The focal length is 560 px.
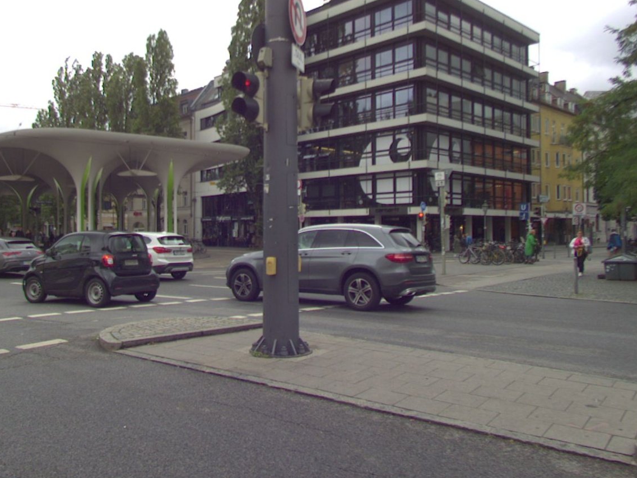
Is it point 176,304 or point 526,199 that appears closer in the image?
point 176,304

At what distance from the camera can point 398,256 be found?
10493mm

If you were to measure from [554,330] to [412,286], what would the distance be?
226 cm

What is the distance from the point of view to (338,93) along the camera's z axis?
6.57m

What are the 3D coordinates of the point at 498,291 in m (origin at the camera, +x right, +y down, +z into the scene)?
(4.94, 1.40, 16.68)

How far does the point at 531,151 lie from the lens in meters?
63.6

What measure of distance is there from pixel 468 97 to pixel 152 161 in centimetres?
3137

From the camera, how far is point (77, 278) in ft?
35.2

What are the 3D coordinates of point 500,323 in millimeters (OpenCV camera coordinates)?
(2965, 1356, 9974)

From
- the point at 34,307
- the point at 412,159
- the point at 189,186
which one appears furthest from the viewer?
the point at 189,186

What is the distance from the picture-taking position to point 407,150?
47.6m

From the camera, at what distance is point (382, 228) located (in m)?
11.0

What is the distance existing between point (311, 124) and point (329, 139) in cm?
4569

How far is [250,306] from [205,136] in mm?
56926

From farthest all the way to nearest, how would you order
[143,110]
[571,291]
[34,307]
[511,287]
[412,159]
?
[143,110] → [412,159] → [511,287] → [571,291] → [34,307]

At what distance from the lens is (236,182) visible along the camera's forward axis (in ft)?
165

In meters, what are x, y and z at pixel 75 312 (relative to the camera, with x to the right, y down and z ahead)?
(-4.73, 1.42, 10.40)

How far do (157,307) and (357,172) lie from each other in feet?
129

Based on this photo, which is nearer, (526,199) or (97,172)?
(97,172)

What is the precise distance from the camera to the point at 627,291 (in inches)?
633

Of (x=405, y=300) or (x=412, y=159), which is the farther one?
(x=412, y=159)

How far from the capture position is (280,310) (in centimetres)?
1124

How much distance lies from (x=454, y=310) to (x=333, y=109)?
6.74 metres
